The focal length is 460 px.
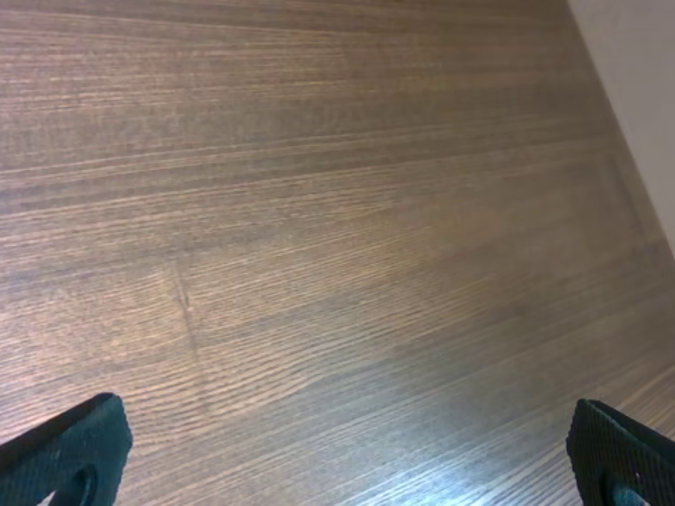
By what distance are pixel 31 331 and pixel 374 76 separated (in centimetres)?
30.1

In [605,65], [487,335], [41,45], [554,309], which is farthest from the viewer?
[605,65]

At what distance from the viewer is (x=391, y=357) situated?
0.323m

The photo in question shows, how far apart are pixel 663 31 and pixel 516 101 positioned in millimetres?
170

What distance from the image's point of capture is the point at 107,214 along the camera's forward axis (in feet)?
0.896

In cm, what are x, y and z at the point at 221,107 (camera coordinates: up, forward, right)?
(10.1, 31.7, -8.0)

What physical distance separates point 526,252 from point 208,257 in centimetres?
27.1

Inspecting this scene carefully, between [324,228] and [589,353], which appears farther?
[589,353]

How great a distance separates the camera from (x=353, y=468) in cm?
29.4

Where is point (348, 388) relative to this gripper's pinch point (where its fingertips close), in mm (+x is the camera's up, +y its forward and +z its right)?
(-56, 211, 5)

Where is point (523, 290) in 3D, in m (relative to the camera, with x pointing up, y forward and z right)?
(-0.032, 0.387, 0.160)

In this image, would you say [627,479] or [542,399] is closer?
[627,479]

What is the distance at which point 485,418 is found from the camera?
0.342m

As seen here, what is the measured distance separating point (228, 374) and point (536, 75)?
1.364 ft

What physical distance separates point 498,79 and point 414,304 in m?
0.248

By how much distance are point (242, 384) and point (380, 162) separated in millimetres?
194

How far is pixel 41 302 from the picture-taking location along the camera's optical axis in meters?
0.250

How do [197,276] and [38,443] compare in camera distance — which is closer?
[38,443]

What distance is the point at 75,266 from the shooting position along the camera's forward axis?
0.854 ft

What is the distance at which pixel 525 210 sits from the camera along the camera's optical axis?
41.0 cm

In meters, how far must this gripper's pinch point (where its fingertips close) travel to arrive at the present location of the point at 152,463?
0.205

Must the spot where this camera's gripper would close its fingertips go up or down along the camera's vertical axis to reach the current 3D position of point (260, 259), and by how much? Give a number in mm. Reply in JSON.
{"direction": "up", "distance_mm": 30}

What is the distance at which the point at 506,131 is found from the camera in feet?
1.393

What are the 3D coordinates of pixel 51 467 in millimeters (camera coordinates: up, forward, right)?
(-34, 72, -45)

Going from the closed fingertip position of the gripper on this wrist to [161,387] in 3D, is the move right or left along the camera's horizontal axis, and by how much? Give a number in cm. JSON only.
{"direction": "left", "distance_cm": 10.3}

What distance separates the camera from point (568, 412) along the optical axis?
0.374 metres

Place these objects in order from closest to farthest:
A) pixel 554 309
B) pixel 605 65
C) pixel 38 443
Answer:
1. pixel 38 443
2. pixel 554 309
3. pixel 605 65
